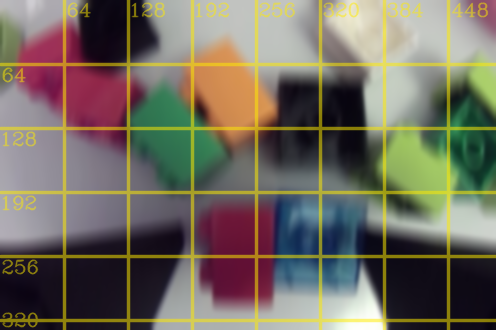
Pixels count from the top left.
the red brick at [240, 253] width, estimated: 2.1 centimetres.
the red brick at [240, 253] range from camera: 8.6 centimetres.
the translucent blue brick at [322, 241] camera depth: 9.5 centimetres.
